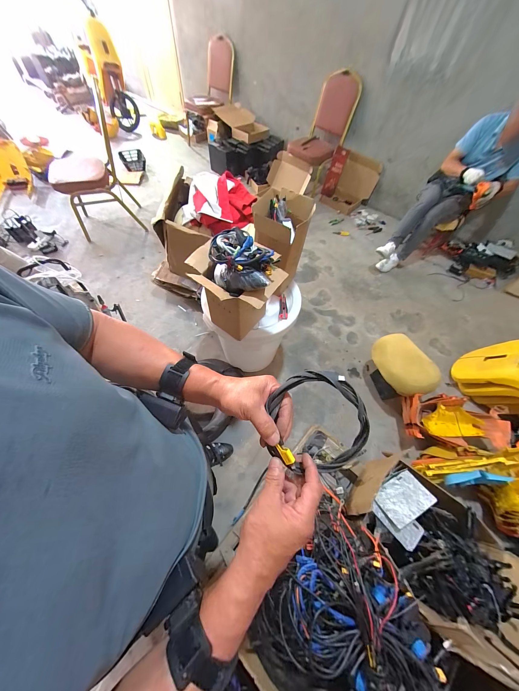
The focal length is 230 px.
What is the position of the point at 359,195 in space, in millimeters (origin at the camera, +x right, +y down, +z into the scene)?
(999, -1506, 2312)

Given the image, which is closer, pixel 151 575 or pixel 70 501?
pixel 70 501

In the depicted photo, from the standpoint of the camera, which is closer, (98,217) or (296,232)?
(296,232)

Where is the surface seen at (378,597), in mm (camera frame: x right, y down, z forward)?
(292, 617, 564)

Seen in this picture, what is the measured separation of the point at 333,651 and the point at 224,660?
45.9 centimetres

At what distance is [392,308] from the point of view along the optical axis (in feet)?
5.76

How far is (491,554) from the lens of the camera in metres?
0.81

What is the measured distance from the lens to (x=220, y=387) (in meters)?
0.33

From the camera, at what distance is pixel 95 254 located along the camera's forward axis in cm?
178.1

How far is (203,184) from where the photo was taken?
117.9cm

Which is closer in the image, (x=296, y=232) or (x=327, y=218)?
(x=296, y=232)

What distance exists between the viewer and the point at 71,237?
72.61 inches

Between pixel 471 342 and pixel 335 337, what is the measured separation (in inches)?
36.67

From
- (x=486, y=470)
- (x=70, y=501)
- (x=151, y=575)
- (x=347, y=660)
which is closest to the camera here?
(x=70, y=501)

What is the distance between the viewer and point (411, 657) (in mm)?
476

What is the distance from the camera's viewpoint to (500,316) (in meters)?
1.71

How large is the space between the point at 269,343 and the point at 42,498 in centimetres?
91.5

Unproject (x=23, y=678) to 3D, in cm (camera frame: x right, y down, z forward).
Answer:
(-12.0, 16.9, 11.7)

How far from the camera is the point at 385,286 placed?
6.165ft

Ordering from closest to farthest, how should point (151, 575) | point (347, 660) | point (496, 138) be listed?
1. point (151, 575)
2. point (347, 660)
3. point (496, 138)

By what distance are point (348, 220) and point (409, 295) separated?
39.28 inches

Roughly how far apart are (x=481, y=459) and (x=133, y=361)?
1.47 meters

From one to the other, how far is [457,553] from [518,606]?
20.5 cm
